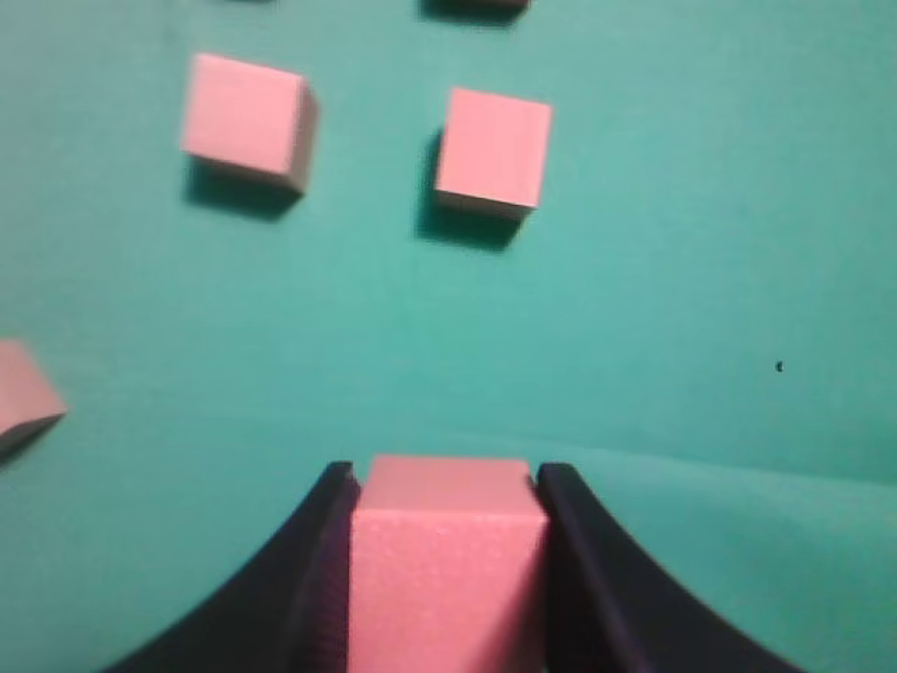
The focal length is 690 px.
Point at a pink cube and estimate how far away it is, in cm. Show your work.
Pixel: (250, 122)
Edge pixels: (239, 170), (263, 66)
Size in pixels = √((263 − 239)² + (170 − 66)²) = 107 px
Physical size ≈ 3.1 cm
Distance from the camera = focal length × physical size / size in pixels = 690 × 3.1 / 107 = 20.0 cm
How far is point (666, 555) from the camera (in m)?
0.238
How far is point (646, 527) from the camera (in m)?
0.238
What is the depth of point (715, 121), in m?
0.237
